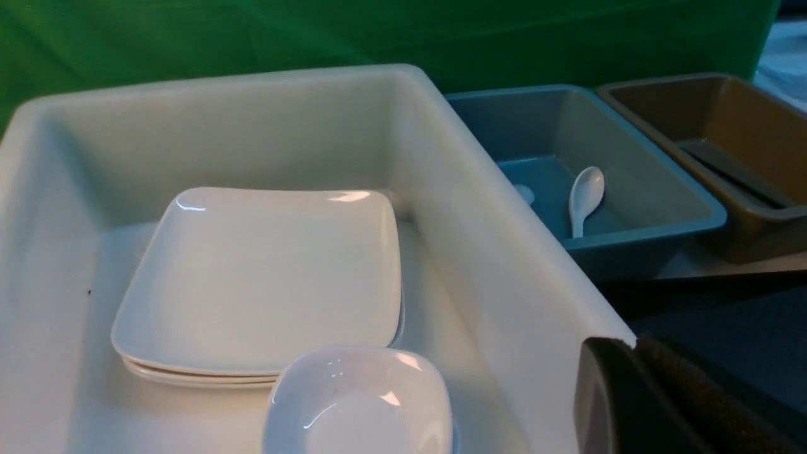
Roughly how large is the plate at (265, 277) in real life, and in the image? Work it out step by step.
True span ≈ 24.4 cm
Opposite edges: (129, 286), (401, 291)
Span in the image = sqrt((401 - 129)^2 + (291 - 286)^2) = 272 px
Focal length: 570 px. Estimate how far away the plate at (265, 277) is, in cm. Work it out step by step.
Distance = focal length * true span / span in the image = 570 * 24.4 / 272 = 51.1 cm
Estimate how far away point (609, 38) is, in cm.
76.1
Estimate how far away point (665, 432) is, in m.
0.085
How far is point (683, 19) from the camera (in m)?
0.777
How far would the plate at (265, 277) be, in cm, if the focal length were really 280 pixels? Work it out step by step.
Distance = focal length * true span / span in the image = 280 * 24.4 / 272 = 25.1 cm
